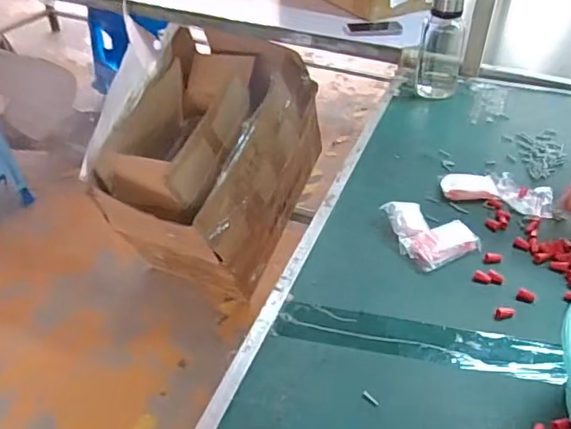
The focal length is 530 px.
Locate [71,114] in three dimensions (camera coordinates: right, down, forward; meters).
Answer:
(-0.798, -0.372, 2.067)

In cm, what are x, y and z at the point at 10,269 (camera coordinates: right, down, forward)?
(-99.8, 20.0, 200.0)

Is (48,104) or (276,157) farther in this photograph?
(48,104)

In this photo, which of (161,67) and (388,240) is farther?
(161,67)

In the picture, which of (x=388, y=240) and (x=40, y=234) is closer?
(x=388, y=240)

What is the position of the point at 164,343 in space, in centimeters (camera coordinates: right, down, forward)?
(-34.5, 37.1, 153.6)

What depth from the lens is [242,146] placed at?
54.86 inches

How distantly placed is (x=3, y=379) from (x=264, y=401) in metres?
1.140

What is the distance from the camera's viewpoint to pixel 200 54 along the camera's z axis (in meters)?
1.736

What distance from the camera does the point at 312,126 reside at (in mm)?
1710

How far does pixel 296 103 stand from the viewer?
1.570 meters

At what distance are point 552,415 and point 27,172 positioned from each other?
2.017 metres

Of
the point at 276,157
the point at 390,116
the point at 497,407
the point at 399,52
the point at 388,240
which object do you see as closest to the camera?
the point at 497,407

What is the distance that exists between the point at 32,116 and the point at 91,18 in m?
0.638

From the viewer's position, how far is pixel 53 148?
6.848ft

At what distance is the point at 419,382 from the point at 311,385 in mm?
122

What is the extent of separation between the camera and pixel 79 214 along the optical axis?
216.2 cm

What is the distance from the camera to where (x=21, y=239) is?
2.046m

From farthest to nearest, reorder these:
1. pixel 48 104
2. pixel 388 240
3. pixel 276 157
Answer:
pixel 48 104, pixel 276 157, pixel 388 240

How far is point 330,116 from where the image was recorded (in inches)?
105.17

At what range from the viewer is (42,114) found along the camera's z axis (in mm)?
1998

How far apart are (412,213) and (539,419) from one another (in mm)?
346

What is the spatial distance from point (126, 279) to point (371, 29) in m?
1.101
